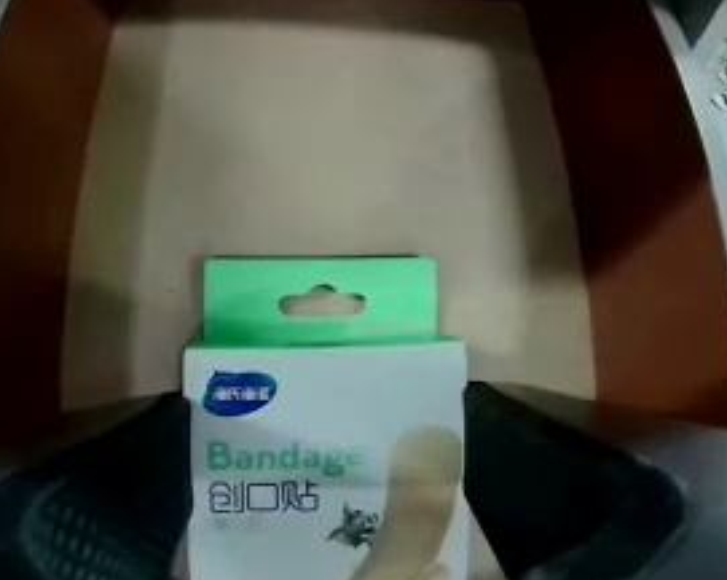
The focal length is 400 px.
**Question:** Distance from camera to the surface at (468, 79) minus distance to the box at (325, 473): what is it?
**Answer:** 0.047m

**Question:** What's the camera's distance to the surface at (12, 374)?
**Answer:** 0.081m

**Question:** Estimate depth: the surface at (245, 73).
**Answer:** 0.123m

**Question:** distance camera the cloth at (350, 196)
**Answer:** no cloth visible

